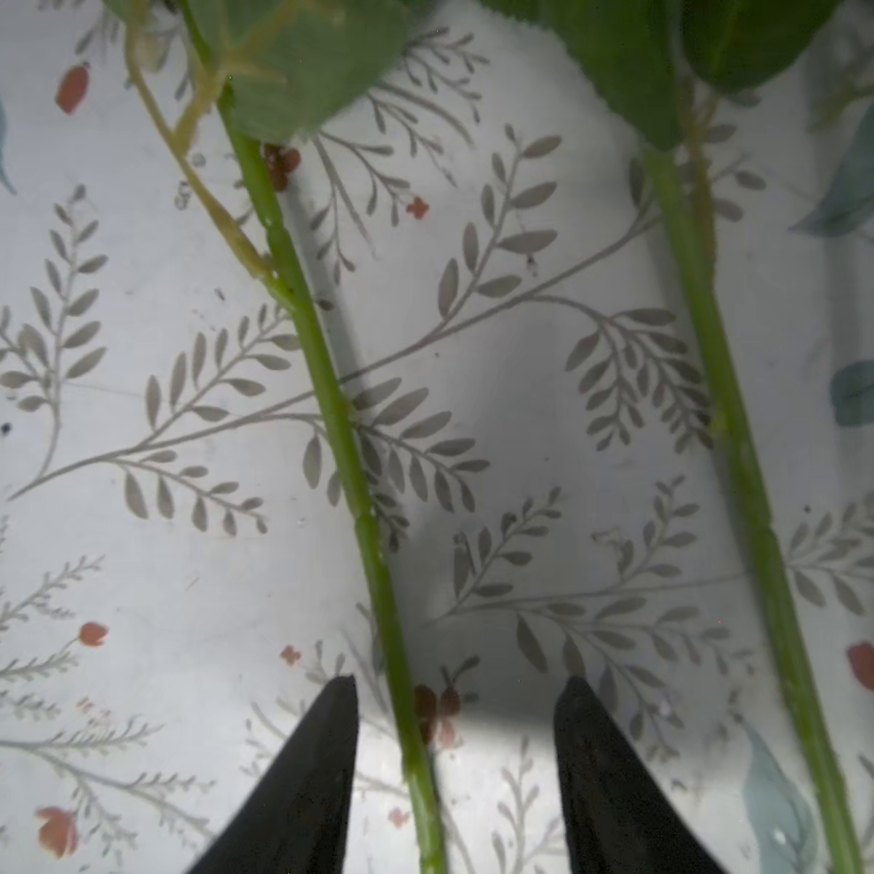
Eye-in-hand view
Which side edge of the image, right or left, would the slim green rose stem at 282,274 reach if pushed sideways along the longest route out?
Right
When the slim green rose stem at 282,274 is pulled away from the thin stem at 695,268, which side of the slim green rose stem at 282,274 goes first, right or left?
Left
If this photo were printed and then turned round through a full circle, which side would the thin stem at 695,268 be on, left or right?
Right
